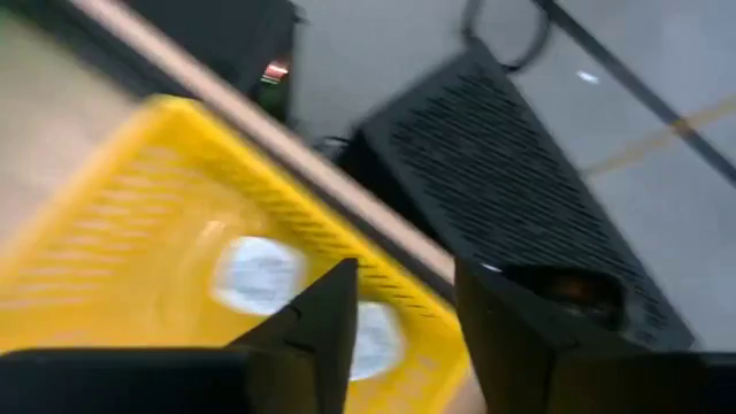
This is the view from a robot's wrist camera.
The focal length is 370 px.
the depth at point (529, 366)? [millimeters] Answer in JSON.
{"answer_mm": 66}

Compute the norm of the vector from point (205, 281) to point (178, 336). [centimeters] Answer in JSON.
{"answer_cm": 2.7}

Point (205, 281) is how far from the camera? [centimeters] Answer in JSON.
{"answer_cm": 17.4}

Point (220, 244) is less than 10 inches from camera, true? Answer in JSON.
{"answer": true}

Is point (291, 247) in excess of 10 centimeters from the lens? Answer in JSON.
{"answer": true}

